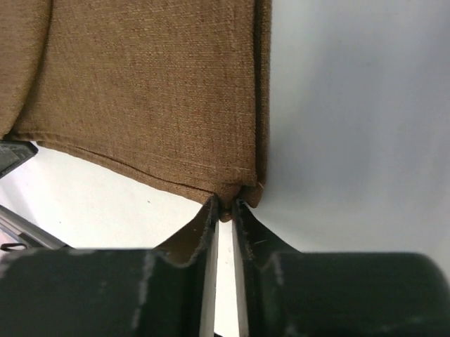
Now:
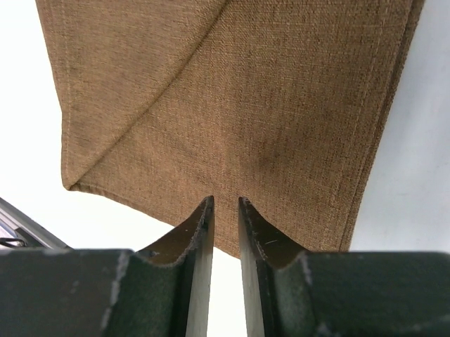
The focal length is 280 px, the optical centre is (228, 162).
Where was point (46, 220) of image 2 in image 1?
[36, 202]
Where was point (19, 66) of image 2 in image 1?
out of view
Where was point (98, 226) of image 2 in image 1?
[75, 195]
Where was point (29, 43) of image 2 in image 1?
out of view
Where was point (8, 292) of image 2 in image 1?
on the gripper
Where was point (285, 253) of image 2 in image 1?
on the gripper
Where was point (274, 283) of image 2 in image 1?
on the gripper
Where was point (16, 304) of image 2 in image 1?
on the gripper
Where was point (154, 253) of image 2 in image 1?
on the gripper
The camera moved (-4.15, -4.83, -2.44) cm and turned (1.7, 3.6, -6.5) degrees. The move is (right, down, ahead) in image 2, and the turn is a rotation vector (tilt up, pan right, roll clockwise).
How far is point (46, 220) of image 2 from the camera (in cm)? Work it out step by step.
Same point in image 1: (36, 202)
Lens distortion: small
Corrected for the turn = (36, 202) rotated by (-1.7, -3.6, 6.5) degrees = (4, 188)
Parallax in x = 4 - 46 = -42 px
Pixels from centre = 4 - 228 = -224 px
Depth = (focal length × move right - pixels from centre × move ahead) / parallax = (280 × (-4.15) - (-224) × (-2.44)) / (-42) = (-1162 - 546.56) / (-42) = -1708.56 / (-42) = 40.7 cm
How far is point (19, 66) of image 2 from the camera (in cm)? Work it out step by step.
Same point in image 1: out of view, so can't triangulate
Depth by eye ≈ 27.9 cm
